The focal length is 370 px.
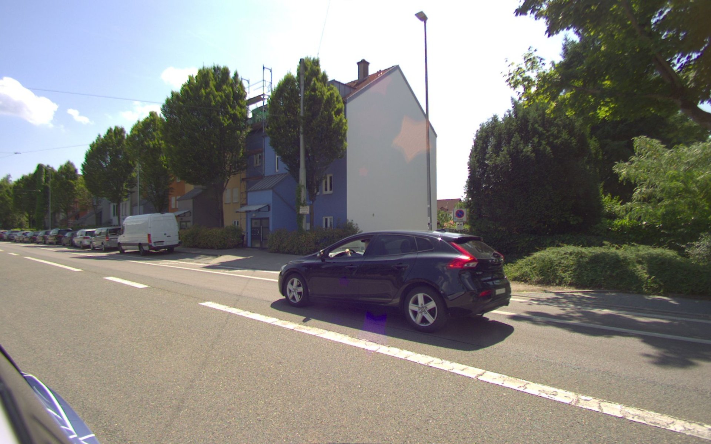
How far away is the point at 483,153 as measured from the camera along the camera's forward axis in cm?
1543

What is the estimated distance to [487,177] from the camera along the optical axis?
14.8 meters

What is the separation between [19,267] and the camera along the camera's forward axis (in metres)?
15.0

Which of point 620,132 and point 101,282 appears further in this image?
point 620,132

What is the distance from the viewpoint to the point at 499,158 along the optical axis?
1395 centimetres

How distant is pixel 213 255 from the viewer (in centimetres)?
2192

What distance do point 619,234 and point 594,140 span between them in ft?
14.8

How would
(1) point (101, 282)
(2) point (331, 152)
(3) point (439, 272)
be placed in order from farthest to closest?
(2) point (331, 152) > (1) point (101, 282) > (3) point (439, 272)

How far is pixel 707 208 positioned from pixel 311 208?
17069mm

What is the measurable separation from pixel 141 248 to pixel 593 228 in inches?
971

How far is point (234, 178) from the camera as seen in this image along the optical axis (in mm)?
31739

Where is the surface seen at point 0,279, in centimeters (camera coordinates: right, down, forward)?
(-1079, 175, 1139)

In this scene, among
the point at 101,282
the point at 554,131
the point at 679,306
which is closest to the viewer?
the point at 679,306

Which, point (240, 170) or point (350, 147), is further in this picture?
point (240, 170)

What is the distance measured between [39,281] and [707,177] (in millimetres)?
20267

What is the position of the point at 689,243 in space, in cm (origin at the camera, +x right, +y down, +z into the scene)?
(1057, 69, 1151)

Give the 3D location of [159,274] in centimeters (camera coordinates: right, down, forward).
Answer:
(-636, 175, 1231)

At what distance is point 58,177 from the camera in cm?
5307

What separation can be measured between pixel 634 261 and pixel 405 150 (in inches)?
792

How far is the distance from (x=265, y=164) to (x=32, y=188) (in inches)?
2155

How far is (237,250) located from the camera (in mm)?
25784

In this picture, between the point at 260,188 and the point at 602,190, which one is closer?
the point at 602,190

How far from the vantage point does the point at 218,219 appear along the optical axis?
109 feet
